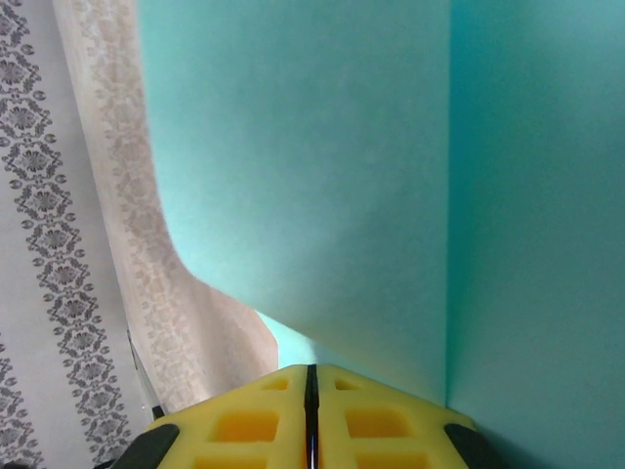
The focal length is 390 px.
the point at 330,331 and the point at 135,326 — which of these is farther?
the point at 135,326

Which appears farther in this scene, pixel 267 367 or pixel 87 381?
pixel 87 381

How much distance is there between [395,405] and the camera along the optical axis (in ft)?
0.230

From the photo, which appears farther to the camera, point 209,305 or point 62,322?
point 62,322

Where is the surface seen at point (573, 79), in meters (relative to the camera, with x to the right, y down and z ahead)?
(0.034, -0.021, 0.049)

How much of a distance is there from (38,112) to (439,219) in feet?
2.123

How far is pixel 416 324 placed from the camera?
0.274ft

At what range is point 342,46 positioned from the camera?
0.256 ft

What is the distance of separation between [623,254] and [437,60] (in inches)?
1.67

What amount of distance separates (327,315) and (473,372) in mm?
36

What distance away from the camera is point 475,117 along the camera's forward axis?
6.4cm

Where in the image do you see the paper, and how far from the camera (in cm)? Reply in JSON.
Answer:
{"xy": [323, 194], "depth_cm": 8.9}

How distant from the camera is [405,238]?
0.081 metres

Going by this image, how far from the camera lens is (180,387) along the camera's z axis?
32.8 centimetres

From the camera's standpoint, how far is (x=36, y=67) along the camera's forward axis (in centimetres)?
52.8

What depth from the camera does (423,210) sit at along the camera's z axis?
7.7 cm

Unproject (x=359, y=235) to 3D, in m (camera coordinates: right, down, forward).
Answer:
(0.011, -0.001, 0.086)

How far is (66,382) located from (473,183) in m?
0.759
